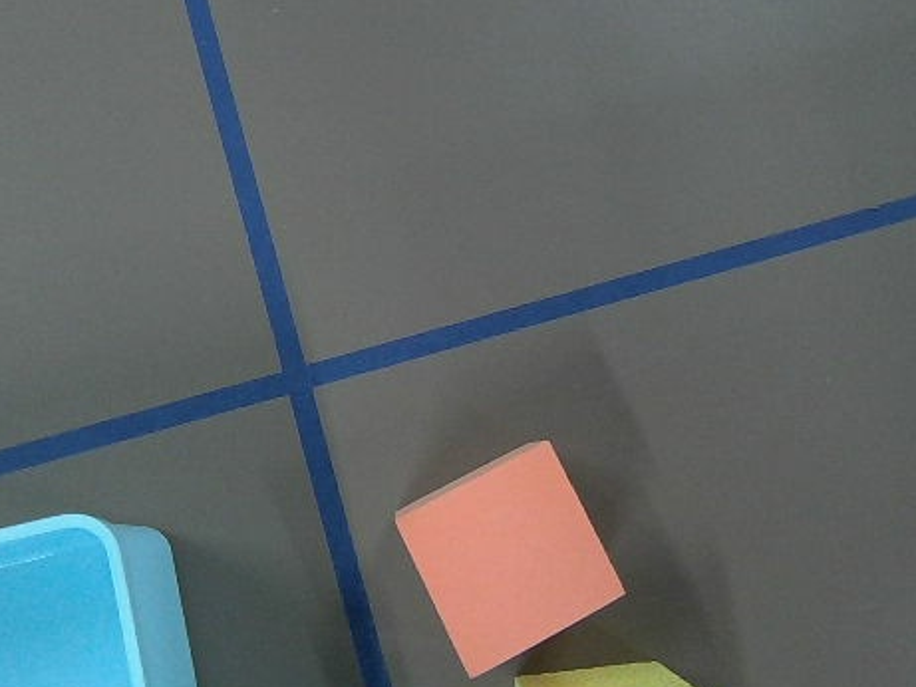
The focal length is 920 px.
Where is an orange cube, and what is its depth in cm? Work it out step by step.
Pixel: (505, 545)
Endpoints: (467, 474), (548, 636)
Size in the image = sqrt((548 - 467)^2 + (636 - 474)^2) = 181 px
Physical size: about 6.3 cm
Depth = focal length * physical size / size in the image = 920 * 6.3 / 181 = 32.0 cm
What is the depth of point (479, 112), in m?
0.414
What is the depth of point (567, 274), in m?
0.404
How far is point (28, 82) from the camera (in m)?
0.403
